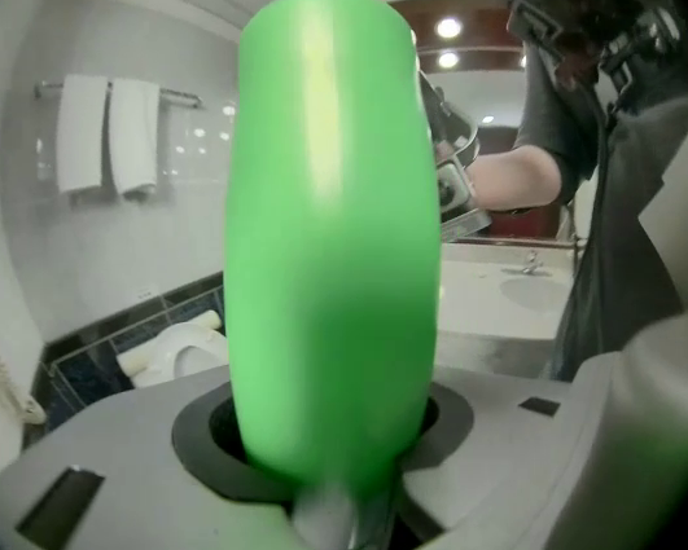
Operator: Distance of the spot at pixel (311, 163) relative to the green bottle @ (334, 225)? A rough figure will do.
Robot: ~2 centimeters.
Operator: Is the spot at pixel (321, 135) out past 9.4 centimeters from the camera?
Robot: No.
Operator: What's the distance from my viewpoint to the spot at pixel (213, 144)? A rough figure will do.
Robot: ~62 centimeters.
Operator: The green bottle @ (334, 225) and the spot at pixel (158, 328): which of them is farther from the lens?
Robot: The spot at pixel (158, 328).
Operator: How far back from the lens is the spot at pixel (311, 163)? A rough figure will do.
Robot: ~4 centimeters.
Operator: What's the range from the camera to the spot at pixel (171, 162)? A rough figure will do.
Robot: ~49 centimeters.
